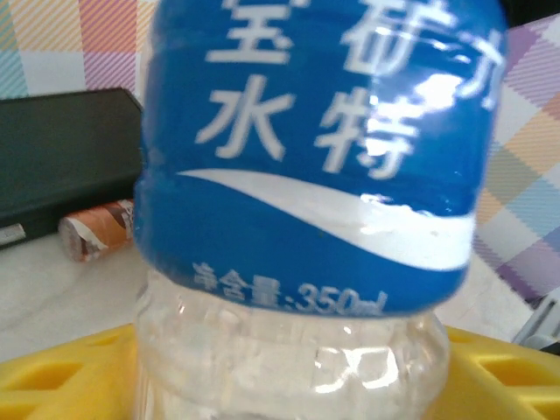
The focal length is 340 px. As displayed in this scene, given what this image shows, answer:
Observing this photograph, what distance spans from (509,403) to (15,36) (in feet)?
2.22

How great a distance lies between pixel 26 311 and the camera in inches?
14.27

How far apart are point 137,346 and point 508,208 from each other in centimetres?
80.4

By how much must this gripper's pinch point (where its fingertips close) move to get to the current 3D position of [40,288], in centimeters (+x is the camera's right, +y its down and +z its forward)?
(-26.4, 5.2, 29.0)

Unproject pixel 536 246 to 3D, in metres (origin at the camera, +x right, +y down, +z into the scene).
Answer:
(0.520, 0.070, 0.676)

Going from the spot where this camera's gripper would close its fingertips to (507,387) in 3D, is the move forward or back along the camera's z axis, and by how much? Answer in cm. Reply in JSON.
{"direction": "back", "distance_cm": 3.4}

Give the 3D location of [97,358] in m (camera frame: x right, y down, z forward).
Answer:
(-0.036, 0.030, 0.070)

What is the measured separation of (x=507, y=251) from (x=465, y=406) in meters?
0.80

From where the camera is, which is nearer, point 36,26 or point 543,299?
point 36,26

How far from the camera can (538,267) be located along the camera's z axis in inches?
26.83

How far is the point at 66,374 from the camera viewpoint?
7.0 cm

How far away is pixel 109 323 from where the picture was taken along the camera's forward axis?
1.258ft

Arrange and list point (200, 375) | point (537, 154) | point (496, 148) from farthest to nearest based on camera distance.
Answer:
point (496, 148) → point (537, 154) → point (200, 375)

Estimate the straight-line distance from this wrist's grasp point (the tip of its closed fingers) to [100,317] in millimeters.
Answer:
362

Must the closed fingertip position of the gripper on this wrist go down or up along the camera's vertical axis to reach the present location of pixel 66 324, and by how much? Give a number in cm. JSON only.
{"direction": "down", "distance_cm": 8.7}

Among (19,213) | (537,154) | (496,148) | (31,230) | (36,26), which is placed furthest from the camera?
(496,148)

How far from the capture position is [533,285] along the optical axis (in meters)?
0.70

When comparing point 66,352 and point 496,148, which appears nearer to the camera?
point 66,352

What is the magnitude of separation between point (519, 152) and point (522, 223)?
0.469 feet

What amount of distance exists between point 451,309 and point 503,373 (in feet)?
1.87

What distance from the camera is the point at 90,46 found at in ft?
1.86

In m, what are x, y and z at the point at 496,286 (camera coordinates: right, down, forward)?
(0.420, 0.143, 0.644)

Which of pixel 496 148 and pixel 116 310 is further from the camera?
pixel 496 148

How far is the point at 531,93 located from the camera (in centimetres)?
62.5

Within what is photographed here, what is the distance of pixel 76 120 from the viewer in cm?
47.5

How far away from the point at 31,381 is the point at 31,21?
0.61m

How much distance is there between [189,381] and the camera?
0.06m
